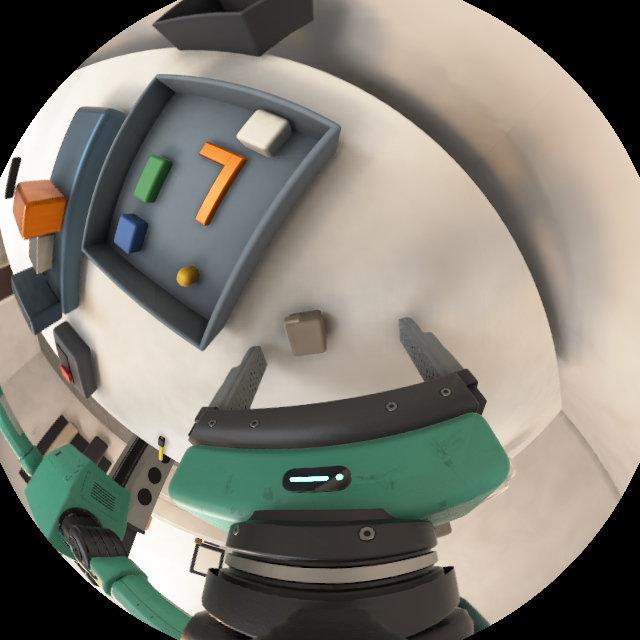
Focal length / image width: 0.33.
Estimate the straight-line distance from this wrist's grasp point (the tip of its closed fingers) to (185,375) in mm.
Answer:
165

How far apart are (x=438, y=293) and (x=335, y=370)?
113mm

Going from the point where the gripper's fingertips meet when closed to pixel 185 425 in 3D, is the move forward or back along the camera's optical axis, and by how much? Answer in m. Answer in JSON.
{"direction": "forward", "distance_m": 0.071}

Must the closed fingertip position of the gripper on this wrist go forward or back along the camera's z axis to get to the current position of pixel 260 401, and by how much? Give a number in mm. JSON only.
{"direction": "forward", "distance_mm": 42}

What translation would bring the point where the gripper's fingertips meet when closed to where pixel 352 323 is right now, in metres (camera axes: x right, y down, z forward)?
(0.018, -0.016, 0.005)

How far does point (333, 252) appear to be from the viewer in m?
0.146

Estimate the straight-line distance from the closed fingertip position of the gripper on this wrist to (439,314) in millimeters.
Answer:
100

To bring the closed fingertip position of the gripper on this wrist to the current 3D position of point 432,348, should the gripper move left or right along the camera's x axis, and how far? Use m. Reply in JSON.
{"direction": "right", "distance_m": 0.056}

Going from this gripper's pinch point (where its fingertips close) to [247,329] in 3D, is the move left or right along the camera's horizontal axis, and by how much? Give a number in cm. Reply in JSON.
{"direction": "left", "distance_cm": 6.9}

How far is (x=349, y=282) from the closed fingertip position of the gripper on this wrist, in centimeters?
4.9

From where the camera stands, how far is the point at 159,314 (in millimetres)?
125

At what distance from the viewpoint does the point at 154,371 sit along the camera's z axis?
195 mm

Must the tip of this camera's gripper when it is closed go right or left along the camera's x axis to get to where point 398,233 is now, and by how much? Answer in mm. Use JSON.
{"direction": "right", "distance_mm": 50}

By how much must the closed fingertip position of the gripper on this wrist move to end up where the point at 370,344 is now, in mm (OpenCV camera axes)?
(36, 2, 13)

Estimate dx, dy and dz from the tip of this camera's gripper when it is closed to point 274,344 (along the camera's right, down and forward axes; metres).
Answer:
(-0.047, 0.002, 0.013)

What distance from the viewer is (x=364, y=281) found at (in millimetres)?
154

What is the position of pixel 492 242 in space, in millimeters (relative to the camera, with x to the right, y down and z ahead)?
(155, -70, 136)

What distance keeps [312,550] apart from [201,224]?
6.98 inches

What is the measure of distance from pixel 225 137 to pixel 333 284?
142 mm

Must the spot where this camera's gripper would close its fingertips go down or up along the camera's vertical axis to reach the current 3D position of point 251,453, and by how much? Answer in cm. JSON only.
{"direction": "down", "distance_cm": 2.5}
